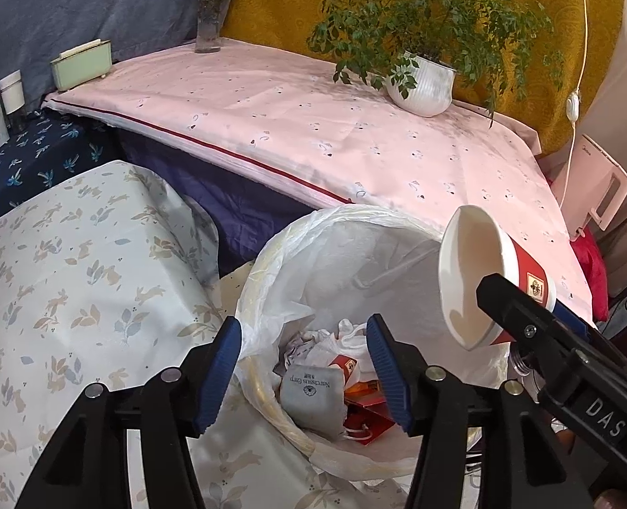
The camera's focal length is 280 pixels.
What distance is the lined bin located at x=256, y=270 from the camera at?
22.5 centimeters
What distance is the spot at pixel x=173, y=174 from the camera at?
61.1 centimeters
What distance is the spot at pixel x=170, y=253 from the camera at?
24.8 centimeters
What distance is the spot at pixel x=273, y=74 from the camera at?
56.5 centimeters
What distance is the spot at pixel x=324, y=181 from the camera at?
30.4 centimeters
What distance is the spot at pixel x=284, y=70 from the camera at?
62.0 centimeters
